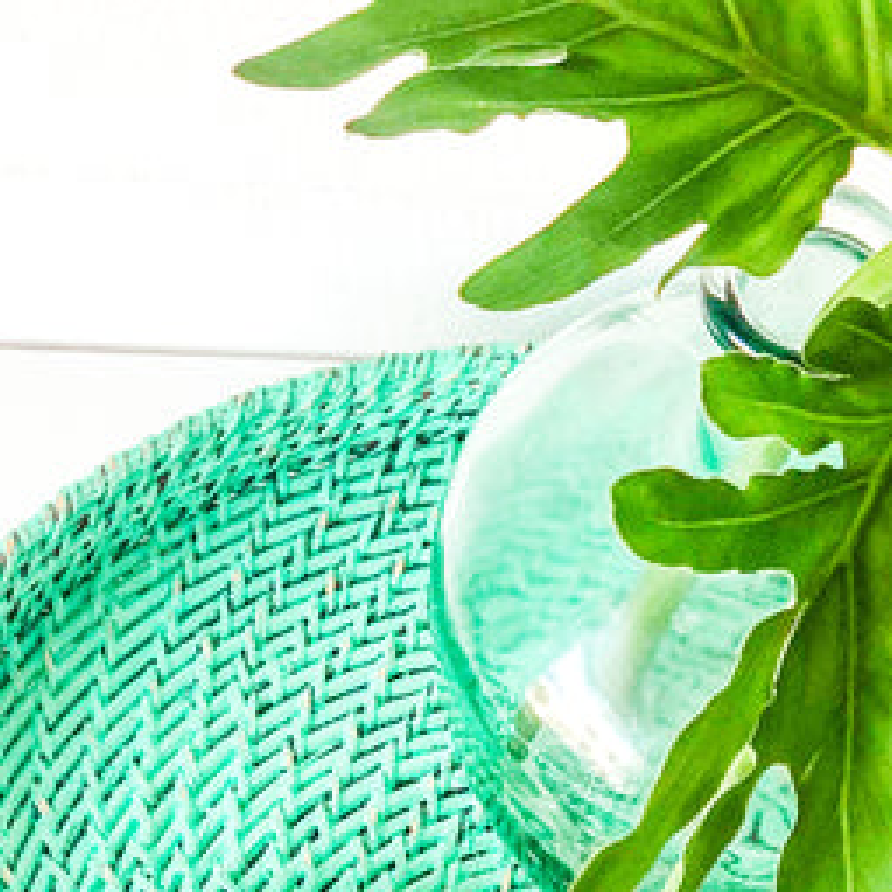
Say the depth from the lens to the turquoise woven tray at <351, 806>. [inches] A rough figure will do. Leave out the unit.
49
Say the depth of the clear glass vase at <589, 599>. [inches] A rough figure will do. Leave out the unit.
44
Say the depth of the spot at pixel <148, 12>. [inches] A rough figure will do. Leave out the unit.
56
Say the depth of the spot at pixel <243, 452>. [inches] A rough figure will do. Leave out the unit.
50
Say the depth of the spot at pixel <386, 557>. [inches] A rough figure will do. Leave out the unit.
50
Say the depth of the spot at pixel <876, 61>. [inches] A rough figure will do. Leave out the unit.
39
